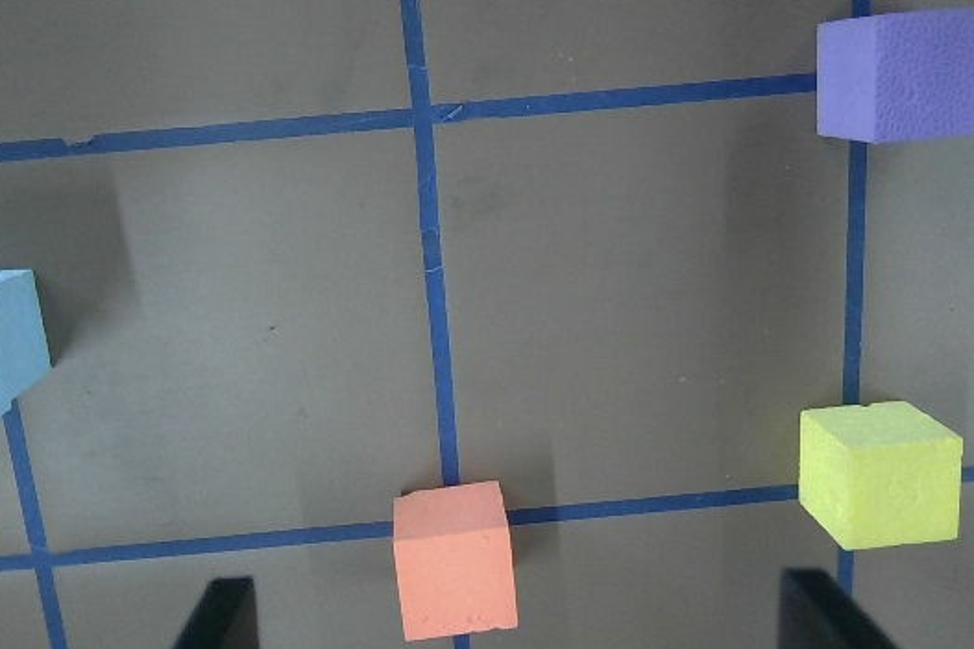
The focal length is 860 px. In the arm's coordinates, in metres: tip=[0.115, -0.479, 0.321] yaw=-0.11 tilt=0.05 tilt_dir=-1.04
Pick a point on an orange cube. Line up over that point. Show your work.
Orange cube: pixel (451, 537)
Going straight down, the gripper lands at: (453, 298)
Gap right in the image ≈ -0.005 m
Gap up in the image ≈ -0.116 m
Image right, in the arm's axes = (cos(yaw), sin(yaw)) = (cos(-0.11), sin(-0.11)) = (0.994, -0.110)
Image up, in the arm's axes = (-sin(yaw), cos(yaw)) = (0.110, 0.994)
Move = gap right × image right + gap up × image up = -0.005 × (0.994, -0.110) + (-0.116) × (0.110, 0.994) = (-0.018, -0.115) m
Target = tip + move = (0.115, -0.479) + (-0.018, -0.115) = (0.097, -0.594) m
Distance to move = √((-0.018)² + (-0.115)²) = 0.116 m
Lined up before moving (within 0.02 m)? 0.116 ≥ 0.02, so no
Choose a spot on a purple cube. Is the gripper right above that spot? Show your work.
Purple cube: pixel (912, 74)
Going straight down, the gripper lands at: (453, 298)
Gap right in the image ≈ 0.214 m
Gap up in the image ≈ 0.112 m
Image right, in the arm's axes = (cos(yaw), sin(yaw)) = (cos(-0.11), sin(-0.11)) = (0.994, -0.110)
Image up, in the arm's axes = (-sin(yaw), cos(yaw)) = (0.110, 0.994)
Move = gap right × image right + gap up × image up = 0.214 × (0.994, -0.110) + 0.112 × (0.110, 0.994) = (0.225, 0.088) m
Target = tip + move = (0.115, -0.479) + (0.225, 0.088) = (0.340, -0.391) m
Distance to move = √(0.225² + 0.088²) = 0.242 m
Lined up (within 0.02 m)? 0.242 ≥ 0.02, so no
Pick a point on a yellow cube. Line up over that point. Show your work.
Yellow cube: pixel (878, 466)
Going straight down, the gripper lands at: (453, 298)
Gap right in the image ≈ 0.218 m
Gap up in the image ≈ -0.085 m
Image right, in the arm's axes = (cos(yaw), sin(yaw)) = (cos(-0.11), sin(-0.11)) = (0.994, -0.110)
Image up, in the arm's axes = (-sin(yaw), cos(yaw)) = (0.110, 0.994)
Move = gap right × image right + gap up × image up = 0.218 × (0.994, -0.110) + (-0.085) × (0.110, 0.994) = (0.207, -0.108) m
Target = tip + move = (0.115, -0.479) + (0.207, -0.108) = (0.322, -0.587) m
Distance to move = √(0.207² + (-0.108)²) = 0.233 m
Lined up before moving (within 0.02 m)? 0.233 ≥ 0.02, so no
